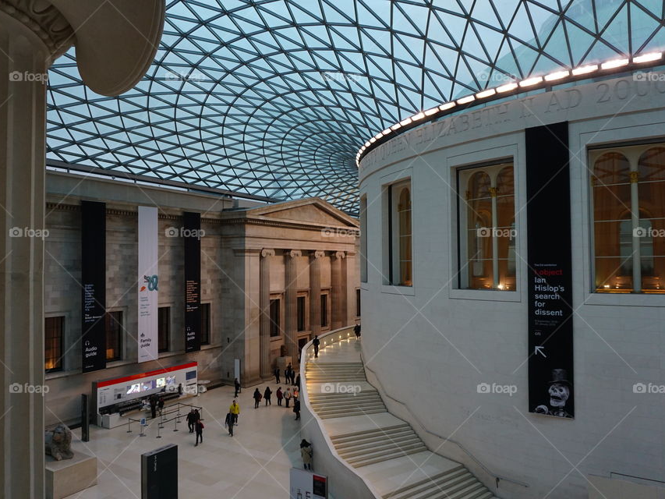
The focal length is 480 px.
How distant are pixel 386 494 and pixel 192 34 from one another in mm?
25518

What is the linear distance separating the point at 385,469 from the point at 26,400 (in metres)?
16.1

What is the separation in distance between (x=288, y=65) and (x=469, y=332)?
20.7m

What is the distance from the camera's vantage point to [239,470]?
19105mm

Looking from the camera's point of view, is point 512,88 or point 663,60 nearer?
point 663,60

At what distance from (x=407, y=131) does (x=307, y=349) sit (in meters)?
15.5

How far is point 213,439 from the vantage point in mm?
22718

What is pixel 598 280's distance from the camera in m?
16.6

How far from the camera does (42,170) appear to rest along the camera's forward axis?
15.5 feet

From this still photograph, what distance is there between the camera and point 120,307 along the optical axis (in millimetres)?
27671

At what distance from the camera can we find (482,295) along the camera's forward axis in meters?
18.4

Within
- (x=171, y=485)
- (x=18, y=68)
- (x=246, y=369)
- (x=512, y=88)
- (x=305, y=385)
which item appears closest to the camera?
(x=18, y=68)

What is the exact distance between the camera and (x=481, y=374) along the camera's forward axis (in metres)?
18.3

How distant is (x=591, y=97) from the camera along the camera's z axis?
52.7 ft

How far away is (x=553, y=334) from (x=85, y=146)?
36324mm

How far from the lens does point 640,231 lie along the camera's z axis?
15967mm

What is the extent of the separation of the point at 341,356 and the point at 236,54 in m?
20.4

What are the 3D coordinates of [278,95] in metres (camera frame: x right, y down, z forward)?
(-3.94, -11.26, 34.73)

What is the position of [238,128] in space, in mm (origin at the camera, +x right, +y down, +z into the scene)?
(-7953, -10295, 40298)

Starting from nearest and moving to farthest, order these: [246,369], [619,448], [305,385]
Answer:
[619,448]
[305,385]
[246,369]

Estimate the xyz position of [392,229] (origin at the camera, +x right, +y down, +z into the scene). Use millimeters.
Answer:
(3053, -1013, 24296)

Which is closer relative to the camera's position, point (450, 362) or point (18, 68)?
point (18, 68)

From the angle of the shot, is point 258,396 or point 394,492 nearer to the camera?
point 394,492
